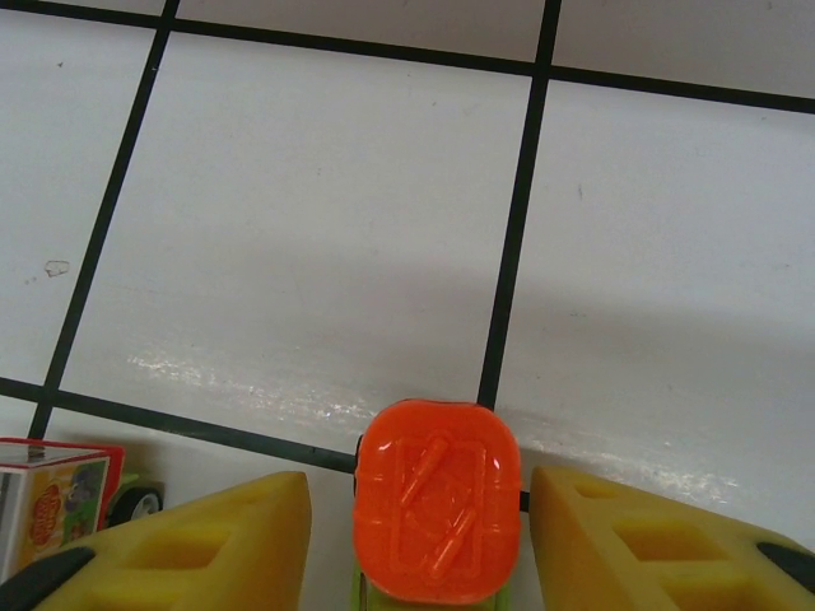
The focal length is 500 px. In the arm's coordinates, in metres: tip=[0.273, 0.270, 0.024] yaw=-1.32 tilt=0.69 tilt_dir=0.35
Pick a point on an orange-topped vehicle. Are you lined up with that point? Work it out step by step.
Orange-topped vehicle: pixel (436, 499)
Where the gripper would land, going straight down: (418, 496)
Gap right in the image ≈ 0.005 m
Gap up in the image ≈ 0.003 m
Image right, in the arm's axes = (cos(yaw), sin(yaw)) = (cos(-1.32), sin(-1.32)) = (0.248, -0.969)
Image up, in the arm's axes = (-sin(yaw), cos(yaw)) = (0.969, 0.248)
Move = gap right × image right + gap up × image up = 0.005 × (0.248, -0.969) + 0.003 × (0.969, 0.248) = (0.004, -0.004) m
Goal = tip + move = (0.273, 0.270) + (0.004, -0.004) = (0.277, 0.266) m
Length of the move = √(0.004² + (-0.004)²) = 0.006 m
Lined up (within 0.02 m)? 0.006 < 0.02, so yes
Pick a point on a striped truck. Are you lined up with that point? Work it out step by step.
Striped truck: pixel (51, 509)
Where the gripper would land, going straight down: (418, 496)
Gap right in the image ≈ -0.059 m
Gap up in the image ≈ 0.001 m
Image right, in the arm's axes = (cos(yaw), sin(yaw)) = (cos(-1.32), sin(-1.32)) = (0.248, -0.969)
Image up, in the arm's axes = (-sin(yaw), cos(yaw)) = (0.969, 0.248)
Move = gap right × image right + gap up × image up = -0.059 × (0.248, -0.969) + 0.001 × (0.969, 0.248) = (-0.014, 0.057) m
Goal = tip + move = (0.273, 0.270) + (-0.014, 0.057) = (0.259, 0.327) m
Length of the move = √((-0.014)² + 0.057²) = 0.059 m
Lined up (within 0.02 m)? 0.059 ≥ 0.02, so no
